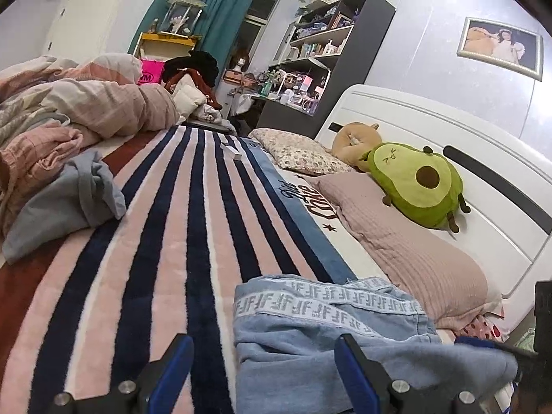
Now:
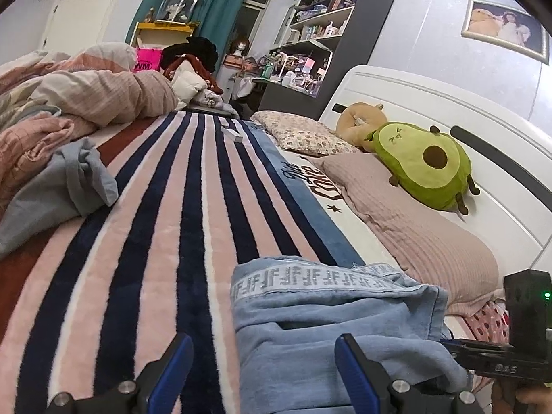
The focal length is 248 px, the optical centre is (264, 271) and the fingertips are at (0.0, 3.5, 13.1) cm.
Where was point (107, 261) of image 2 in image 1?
[118, 272]
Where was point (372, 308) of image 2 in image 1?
[367, 320]
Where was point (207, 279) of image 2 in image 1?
[214, 293]
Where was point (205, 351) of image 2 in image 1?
[212, 358]
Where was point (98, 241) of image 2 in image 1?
[109, 252]
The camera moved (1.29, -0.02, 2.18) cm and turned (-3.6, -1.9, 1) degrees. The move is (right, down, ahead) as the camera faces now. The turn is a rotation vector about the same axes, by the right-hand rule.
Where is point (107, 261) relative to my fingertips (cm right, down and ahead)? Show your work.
Match in image 1: (118, 272)
Lens distortion: too large to triangulate
Depth: about 23.4 cm
Right of the camera: about -17.3 cm
Down from the camera: about -1.1 cm
From the fingertips = (right, down, depth) - fingertips = (-17.3, -1.1, 23.4) - (0.0, 3.5, 13.1) = (-17.3, -4.6, 10.3) cm
If I closed now, would that point be between the fingertips? no
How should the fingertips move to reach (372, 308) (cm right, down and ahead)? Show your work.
Match in image 1: (367, 320)
Lens distortion: small
Without the rotation = (367, 320) rotated by (3.6, 1.9, -1) degrees = (376, 303)
Parallax in y = 303 - 308 = -5 px, too small to triangulate
Depth: about 17.8 cm
Right of the camera: about 8.4 cm
Down from the camera: about 2.9 cm
From the fingertips = (right, down, depth) - fingertips = (8.4, 2.9, 17.8) - (0.0, 3.5, 13.1) = (8.4, -0.6, 4.7) cm
If I closed now, would that point be between the fingertips? no
